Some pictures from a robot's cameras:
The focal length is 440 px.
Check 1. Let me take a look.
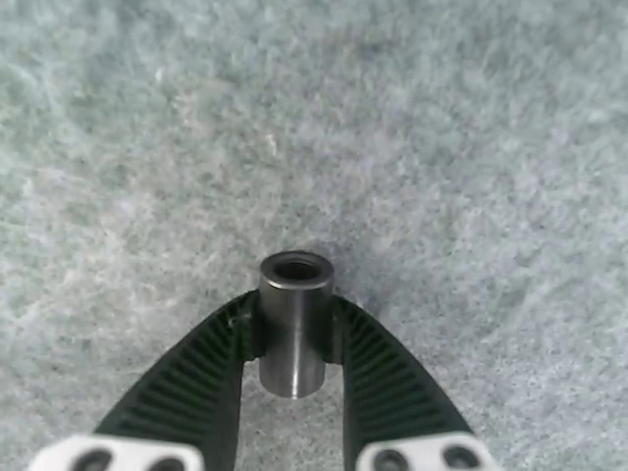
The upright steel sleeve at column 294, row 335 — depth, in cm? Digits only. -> 10.9
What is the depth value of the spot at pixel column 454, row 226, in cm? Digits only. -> 12.1
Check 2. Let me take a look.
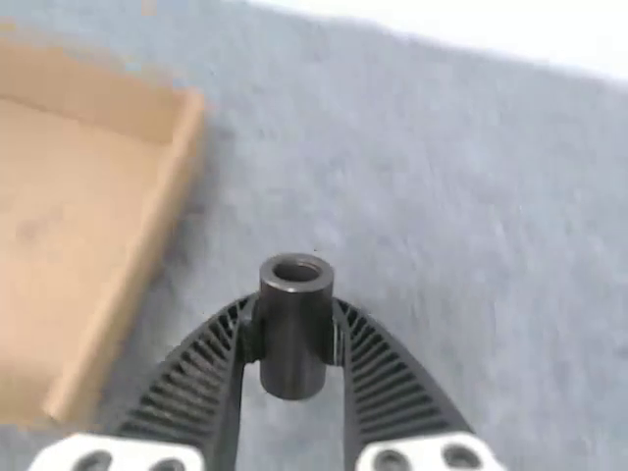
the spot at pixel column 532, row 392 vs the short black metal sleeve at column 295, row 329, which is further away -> spot at pixel column 532, row 392
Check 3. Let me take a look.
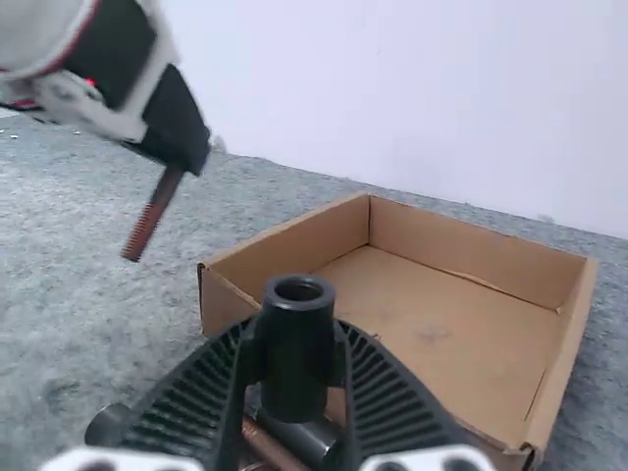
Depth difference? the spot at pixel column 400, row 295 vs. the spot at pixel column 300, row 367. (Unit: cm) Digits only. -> 15.8
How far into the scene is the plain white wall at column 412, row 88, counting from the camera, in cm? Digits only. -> 39.9
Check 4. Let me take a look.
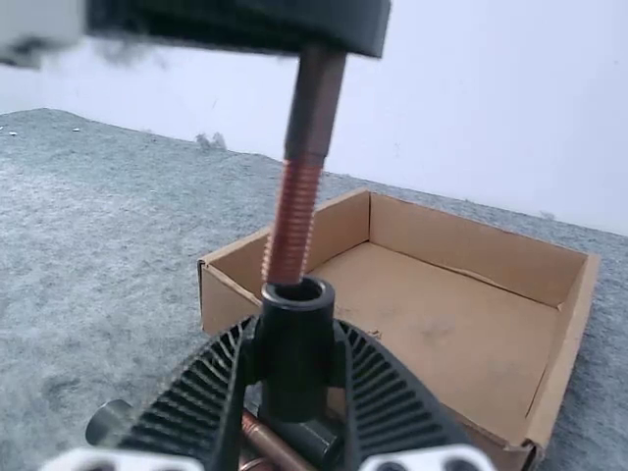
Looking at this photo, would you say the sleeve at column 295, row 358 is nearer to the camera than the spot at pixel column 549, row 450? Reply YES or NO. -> YES
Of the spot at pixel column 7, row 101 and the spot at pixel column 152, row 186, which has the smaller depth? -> spot at pixel column 152, row 186
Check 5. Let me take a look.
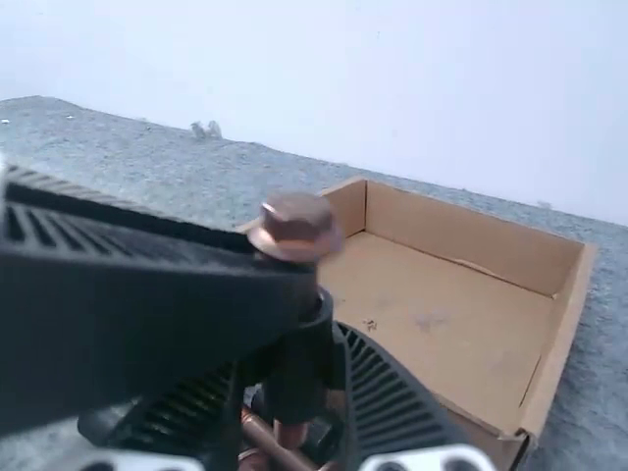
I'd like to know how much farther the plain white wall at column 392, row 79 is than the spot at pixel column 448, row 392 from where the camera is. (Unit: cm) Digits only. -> 20.4
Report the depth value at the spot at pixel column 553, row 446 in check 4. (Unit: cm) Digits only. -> 18.2
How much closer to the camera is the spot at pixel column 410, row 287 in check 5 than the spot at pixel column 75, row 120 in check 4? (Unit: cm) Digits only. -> 30.6
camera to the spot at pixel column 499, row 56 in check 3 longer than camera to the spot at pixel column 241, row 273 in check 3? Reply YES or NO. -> YES
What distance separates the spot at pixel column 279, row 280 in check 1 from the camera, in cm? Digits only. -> 10.6
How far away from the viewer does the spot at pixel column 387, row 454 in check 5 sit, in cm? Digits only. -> 7.5
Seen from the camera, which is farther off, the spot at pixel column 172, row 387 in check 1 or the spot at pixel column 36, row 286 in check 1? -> spot at pixel column 36, row 286 in check 1
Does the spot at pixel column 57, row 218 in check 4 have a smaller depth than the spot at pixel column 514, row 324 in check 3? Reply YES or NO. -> NO
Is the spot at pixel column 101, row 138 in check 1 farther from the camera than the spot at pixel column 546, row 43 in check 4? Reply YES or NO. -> NO
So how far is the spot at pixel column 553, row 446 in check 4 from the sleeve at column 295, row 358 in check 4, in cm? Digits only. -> 13.5
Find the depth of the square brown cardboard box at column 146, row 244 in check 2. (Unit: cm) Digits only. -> 17.7
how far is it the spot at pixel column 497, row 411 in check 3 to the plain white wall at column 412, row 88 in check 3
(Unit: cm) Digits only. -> 29.2
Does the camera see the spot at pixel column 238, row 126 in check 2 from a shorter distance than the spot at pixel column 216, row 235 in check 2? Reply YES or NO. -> NO
